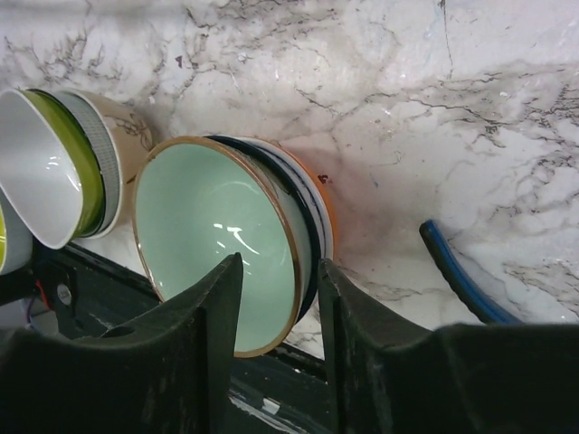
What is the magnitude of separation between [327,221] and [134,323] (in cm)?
11.6

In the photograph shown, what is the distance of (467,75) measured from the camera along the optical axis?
0.617ft

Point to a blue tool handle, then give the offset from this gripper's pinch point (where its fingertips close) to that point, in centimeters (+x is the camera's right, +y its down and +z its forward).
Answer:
(456, 271), offset (9.9, 1.0, 5.1)

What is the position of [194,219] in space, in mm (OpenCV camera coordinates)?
(-61, 0, 224)

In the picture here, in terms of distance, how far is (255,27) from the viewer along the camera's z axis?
24.2 centimetres

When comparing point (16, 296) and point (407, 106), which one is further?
point (16, 296)

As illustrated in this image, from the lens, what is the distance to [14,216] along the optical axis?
311 mm

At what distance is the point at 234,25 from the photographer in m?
0.249

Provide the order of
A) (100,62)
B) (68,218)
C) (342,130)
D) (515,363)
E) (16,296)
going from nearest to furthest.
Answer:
(515,363) → (342,130) → (68,218) → (100,62) → (16,296)

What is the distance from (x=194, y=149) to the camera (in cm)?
17.4

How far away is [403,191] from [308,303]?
9.5cm

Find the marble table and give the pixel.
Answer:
(470,108)

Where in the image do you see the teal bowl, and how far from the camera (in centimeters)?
(207, 231), 22.7 centimeters

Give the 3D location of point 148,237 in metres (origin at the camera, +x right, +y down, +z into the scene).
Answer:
(-0.088, 0.011, 0.217)

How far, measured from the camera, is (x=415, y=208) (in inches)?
8.56

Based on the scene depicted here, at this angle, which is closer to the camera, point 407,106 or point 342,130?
point 407,106

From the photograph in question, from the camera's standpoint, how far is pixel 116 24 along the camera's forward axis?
305mm

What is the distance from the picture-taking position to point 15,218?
1.021 feet

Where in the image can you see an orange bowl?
[331, 212]

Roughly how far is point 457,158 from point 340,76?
0.087m

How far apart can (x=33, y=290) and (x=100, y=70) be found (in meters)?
0.320
